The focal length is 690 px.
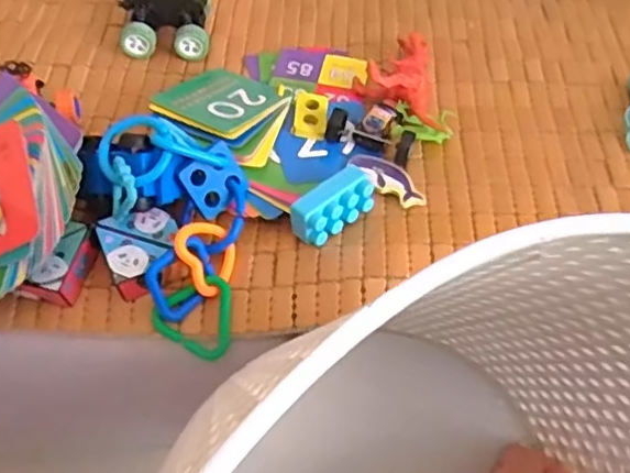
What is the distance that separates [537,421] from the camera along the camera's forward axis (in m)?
0.501

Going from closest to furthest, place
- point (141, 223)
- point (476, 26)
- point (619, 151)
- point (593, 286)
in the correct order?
point (593, 286)
point (141, 223)
point (619, 151)
point (476, 26)

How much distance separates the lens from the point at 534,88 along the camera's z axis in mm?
650

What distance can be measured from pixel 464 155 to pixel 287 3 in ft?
0.967

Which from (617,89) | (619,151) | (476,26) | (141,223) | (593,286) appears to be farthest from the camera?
(476,26)

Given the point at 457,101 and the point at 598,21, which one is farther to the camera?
the point at 598,21

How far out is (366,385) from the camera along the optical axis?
1.644 ft

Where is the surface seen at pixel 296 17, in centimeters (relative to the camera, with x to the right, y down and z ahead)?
(-2.0, -23.5, 73.9)

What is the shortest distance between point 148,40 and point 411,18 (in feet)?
0.889

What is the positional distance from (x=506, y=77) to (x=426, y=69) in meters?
0.081

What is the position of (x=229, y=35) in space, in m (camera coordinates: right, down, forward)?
(-0.088, -0.206, 0.711)

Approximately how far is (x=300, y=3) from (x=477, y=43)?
19.9cm

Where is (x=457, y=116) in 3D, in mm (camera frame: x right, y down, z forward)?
(130, -109, 618)

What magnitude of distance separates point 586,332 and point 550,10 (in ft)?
1.612

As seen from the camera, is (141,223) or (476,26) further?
(476,26)

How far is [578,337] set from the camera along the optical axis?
366mm

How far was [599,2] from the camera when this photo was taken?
2.452 feet

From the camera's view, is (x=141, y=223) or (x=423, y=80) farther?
(x=423, y=80)

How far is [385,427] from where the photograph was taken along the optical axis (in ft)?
1.640

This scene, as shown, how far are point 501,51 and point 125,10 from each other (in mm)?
374

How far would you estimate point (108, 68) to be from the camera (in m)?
0.685

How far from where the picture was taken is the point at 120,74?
2.230 feet

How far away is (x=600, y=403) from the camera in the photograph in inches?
16.34
